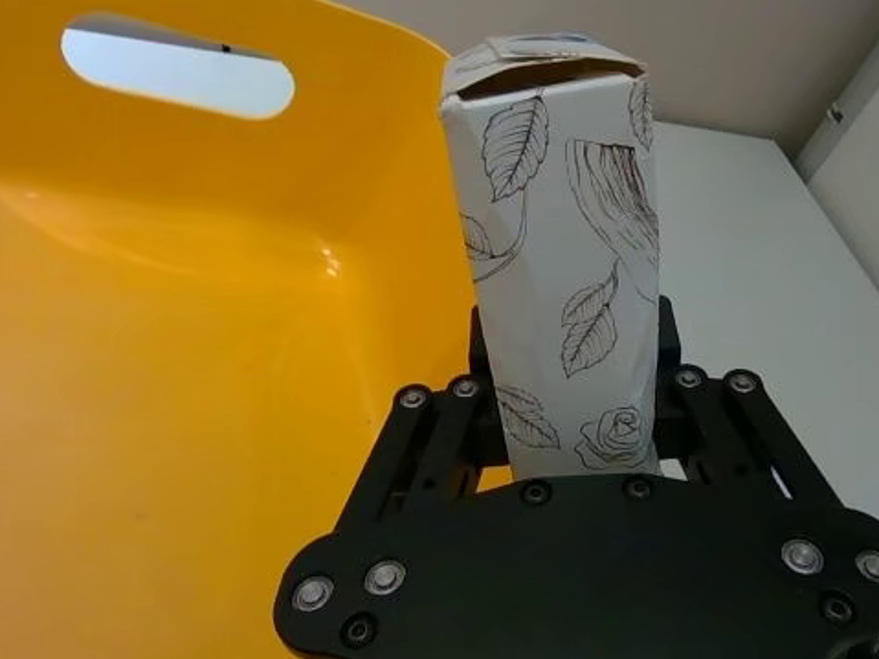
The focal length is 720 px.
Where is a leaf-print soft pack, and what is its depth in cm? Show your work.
Pixel: (556, 250)
Edge pixels: (471, 260), (660, 249)
Size in the image = √((660 − 471)² + (260 − 249)²) = 189 px
Physical size ≈ 3.3 cm
Distance = focal length × physical size ÷ size in the image = 720 × 3.3 ÷ 189 = 12.6 cm
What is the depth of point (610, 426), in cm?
14.2
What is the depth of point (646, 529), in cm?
11.5
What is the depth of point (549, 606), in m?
0.105
